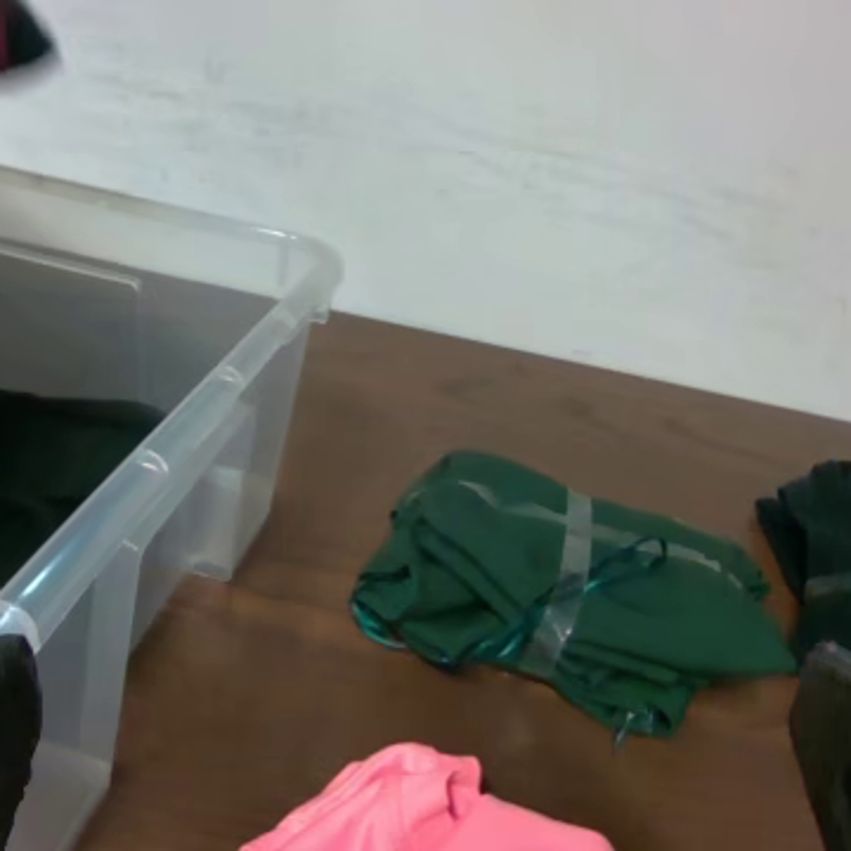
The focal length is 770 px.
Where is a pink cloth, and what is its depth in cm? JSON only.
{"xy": [403, 802], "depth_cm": 23.2}
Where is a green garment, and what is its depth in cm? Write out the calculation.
Location: (455, 594)
Edge pixels: (392, 534), (777, 673)
Span in the image = √((777 - 392)² + (673 - 534)²) = 409 px
Physical span ≈ 16.5 cm
Depth = focal length × physical span / span in the image = 770 × 16.5 / 409 = 31.1 cm
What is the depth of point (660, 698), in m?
0.309
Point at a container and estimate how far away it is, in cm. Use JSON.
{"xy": [124, 296], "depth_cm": 36.4}
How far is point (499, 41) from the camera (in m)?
0.517
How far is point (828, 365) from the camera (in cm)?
60.2
